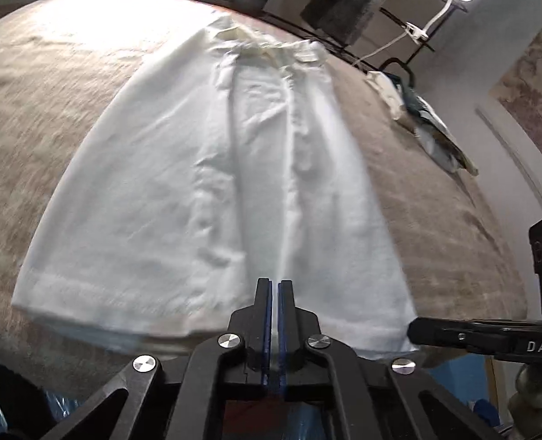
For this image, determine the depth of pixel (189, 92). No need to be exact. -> 21cm
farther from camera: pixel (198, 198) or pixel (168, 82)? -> pixel (168, 82)
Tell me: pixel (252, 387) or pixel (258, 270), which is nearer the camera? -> pixel (252, 387)
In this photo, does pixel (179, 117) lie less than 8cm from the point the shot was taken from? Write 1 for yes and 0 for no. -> 0
